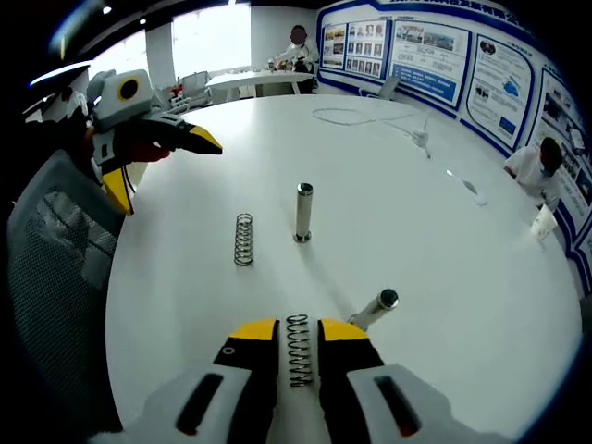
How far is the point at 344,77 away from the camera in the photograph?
2.785 m

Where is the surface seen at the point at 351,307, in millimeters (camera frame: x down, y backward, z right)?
(62, -140, 41)

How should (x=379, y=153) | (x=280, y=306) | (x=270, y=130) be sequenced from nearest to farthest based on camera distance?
(x=280, y=306), (x=379, y=153), (x=270, y=130)

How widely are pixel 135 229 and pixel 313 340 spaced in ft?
0.783

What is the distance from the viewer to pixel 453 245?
0.181 metres

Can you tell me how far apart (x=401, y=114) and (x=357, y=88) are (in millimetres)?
2911

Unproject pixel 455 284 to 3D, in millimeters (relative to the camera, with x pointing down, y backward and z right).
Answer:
(58, -148, 162)

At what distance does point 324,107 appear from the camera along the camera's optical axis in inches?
20.31

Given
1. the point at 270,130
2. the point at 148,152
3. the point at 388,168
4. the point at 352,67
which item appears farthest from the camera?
the point at 352,67

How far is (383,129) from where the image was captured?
0.415 meters

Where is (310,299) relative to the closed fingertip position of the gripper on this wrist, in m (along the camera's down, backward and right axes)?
(-0.007, -0.019, 0.004)

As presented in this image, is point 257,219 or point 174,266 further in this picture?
point 257,219

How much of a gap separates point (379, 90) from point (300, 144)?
2.971 m

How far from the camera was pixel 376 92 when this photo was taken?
230.1cm

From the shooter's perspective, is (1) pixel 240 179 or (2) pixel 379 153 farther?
(2) pixel 379 153

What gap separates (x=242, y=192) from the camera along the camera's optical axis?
0.740 ft

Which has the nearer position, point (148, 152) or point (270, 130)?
point (148, 152)

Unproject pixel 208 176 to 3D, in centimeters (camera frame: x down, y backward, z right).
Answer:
(-7.5, -25.1, -13.1)

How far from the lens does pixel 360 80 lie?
8.107 ft

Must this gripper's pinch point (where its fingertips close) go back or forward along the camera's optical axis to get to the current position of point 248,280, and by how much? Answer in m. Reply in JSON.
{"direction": "forward", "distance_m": 0.027}

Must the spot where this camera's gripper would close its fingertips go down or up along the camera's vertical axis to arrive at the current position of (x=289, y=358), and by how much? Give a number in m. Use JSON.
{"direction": "down", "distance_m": 0.028}

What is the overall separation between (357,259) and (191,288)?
0.492ft

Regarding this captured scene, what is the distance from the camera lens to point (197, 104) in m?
2.114

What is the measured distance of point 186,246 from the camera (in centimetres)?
17.1

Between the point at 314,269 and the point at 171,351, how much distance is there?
0.460 ft

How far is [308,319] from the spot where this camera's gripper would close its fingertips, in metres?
0.010

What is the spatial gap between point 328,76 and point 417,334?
15.090ft
